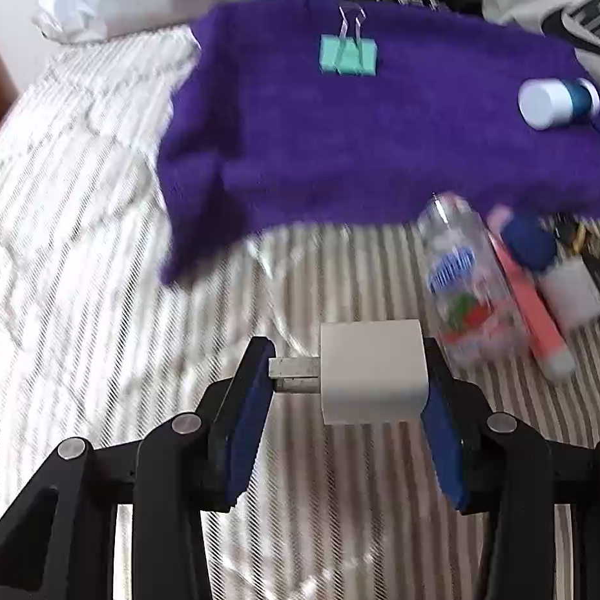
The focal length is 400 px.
Q1. Would the white charger block at column 372, row 365 go between two walls 10 millimetres apart? True or false?
A1. false

Q2. Camera distance of the purple towel (mm)?
A2. around 231 millimetres

Q3. how far is it the white charger block at column 372, row 365 to the purple towel at column 268, row 141
(in mm)
A3. around 172 millimetres

Q4. which one is more distant the green binder clip or the white charger block at column 372, row 365
A4. the green binder clip

